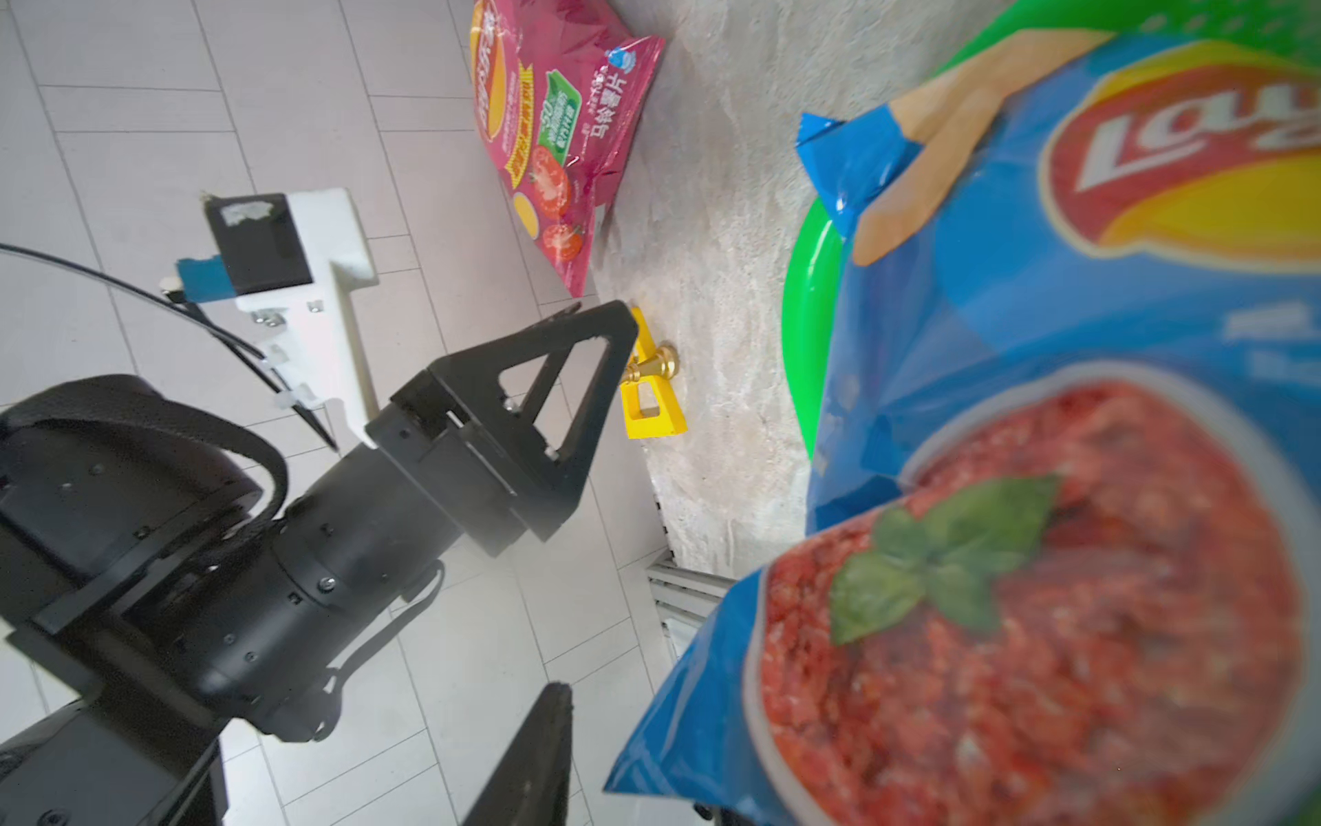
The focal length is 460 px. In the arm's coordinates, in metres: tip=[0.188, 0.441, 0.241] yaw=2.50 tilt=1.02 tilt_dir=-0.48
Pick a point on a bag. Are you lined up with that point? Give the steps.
Bag: at (561, 67)
Going straight down, the gripper lands at: (1105, 391)
Offset right in the picture: about -0.357 m
Offset up in the picture: about 0.109 m
Picture right, in the arm's axes = (cos(yaw), sin(yaw)) = (cos(2.50), sin(2.50)) = (-0.801, 0.598)
Picture up, in the arm's axes = (-sin(yaw), cos(yaw)) = (-0.598, -0.801)
Move = offset right * picture right + offset up * picture up = -0.357 * (-0.801, 0.598) + 0.109 * (-0.598, -0.801) = (0.221, -0.301) m
Target = tip + move = (0.188, 0.441) + (0.221, -0.301) = (0.409, 0.140) m
Distance to move = sqrt(0.221^2 + (-0.301)^2) = 0.373 m
Lined up (within 0.02 m)? 0.373 >= 0.02, so no
